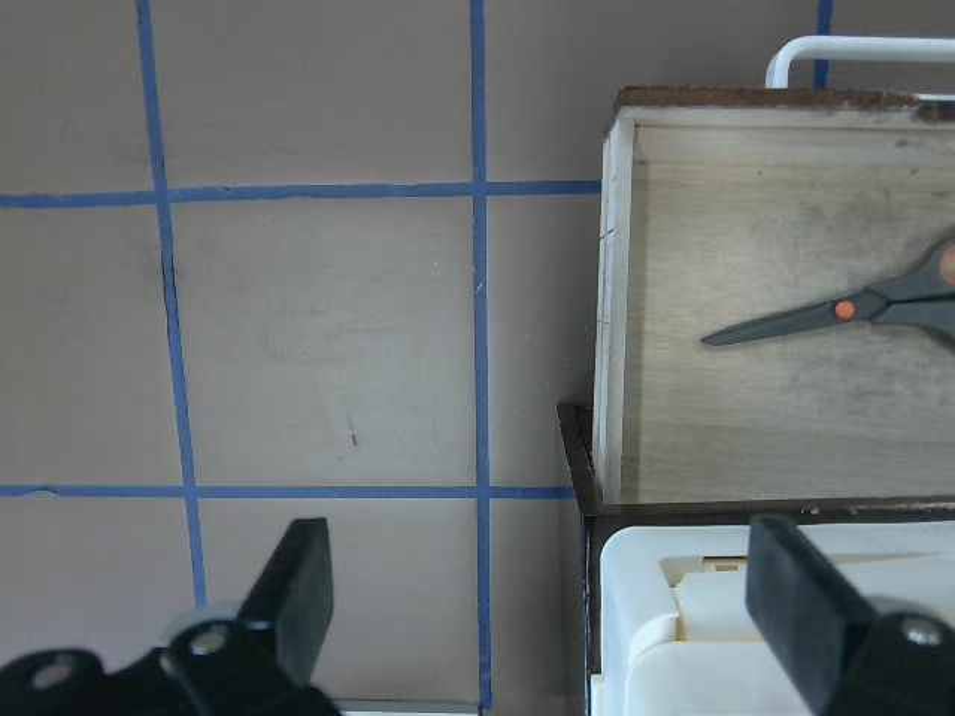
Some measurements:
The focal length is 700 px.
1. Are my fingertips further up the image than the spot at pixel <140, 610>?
Yes.
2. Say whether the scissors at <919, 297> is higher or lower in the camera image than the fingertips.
In the camera image, the scissors at <919, 297> appears higher than the fingertips.
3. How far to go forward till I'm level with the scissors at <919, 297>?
The scissors at <919, 297> is 9.7 in ahead.
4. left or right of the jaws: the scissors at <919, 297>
Right, that's it.
